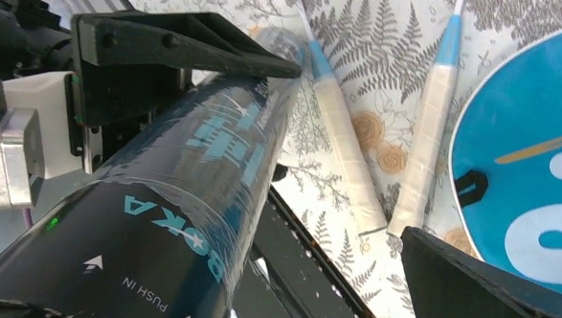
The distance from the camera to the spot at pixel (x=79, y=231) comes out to 103 mm.
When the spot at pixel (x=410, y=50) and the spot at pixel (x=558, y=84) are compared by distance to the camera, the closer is the spot at pixel (x=558, y=84).
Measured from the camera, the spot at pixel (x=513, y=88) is 343 mm away.
